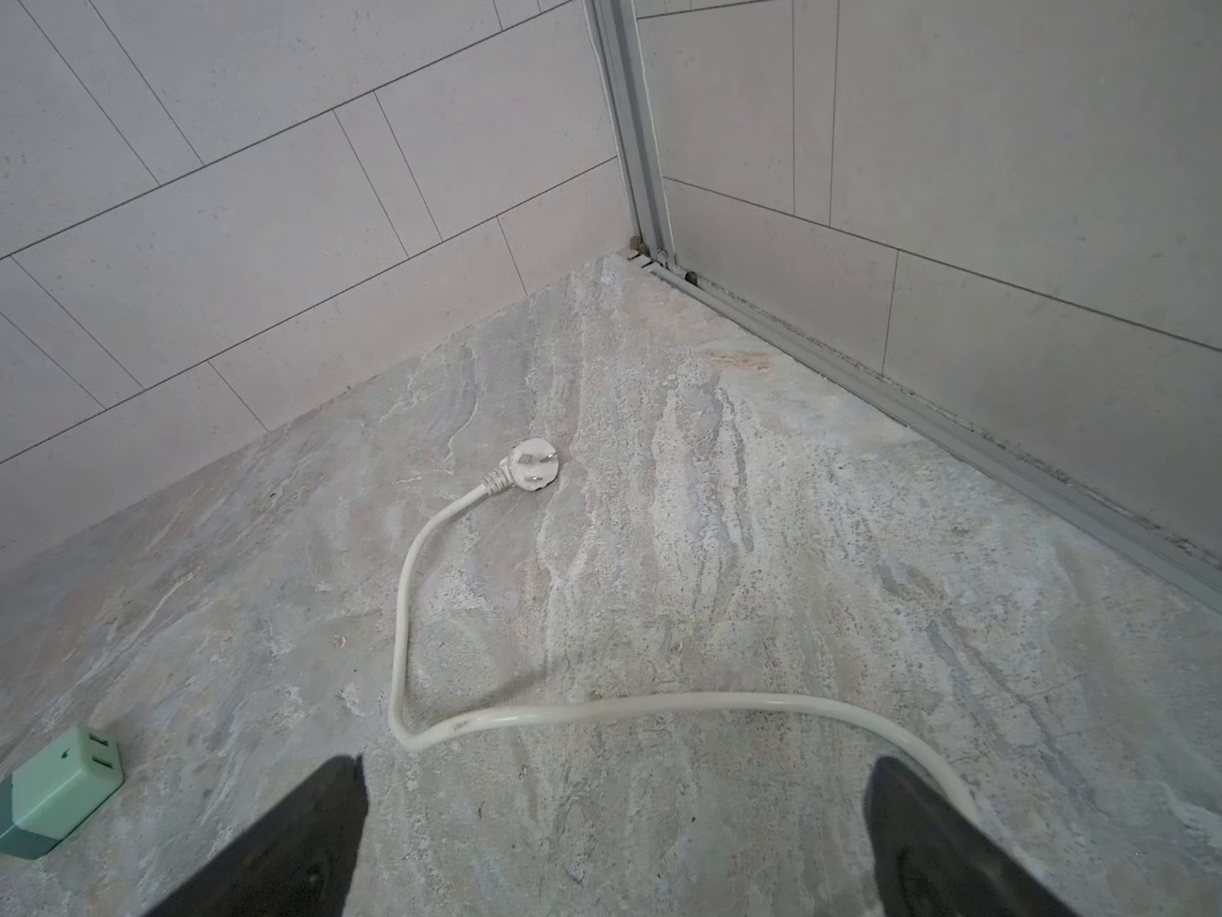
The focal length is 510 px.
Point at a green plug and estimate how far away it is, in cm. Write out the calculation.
Location: (40, 804)
Opposite edges: (25, 762), (78, 825)
Apparent size = √((78 − 25)² + (825 − 762)²) = 82 px
True size ≈ 4.5 cm
Distance from the camera = focal length × true size / apparent size = 510 × 4.5 / 82 = 28.0 cm
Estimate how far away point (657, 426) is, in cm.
35.1
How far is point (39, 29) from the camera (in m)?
0.353
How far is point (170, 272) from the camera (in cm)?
44.8
